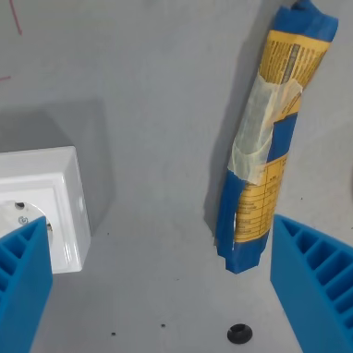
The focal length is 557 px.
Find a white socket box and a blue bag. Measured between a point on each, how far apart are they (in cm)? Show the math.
White socket box: pixel (27, 208), depth ≈ 31.9 cm
Blue bag: pixel (267, 138), depth ≈ 30.4 cm
Offset across the image ≈ 13.9 cm
Depth offset = 31.9 - 30.4 = 1.5 cm
Straight-line distance = √(offset across the image² + depth offset²) = √(13.9² + 1.5²) = 14.0 cm
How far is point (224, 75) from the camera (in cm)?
32.3
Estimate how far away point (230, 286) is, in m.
0.386
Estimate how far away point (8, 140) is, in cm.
33.8
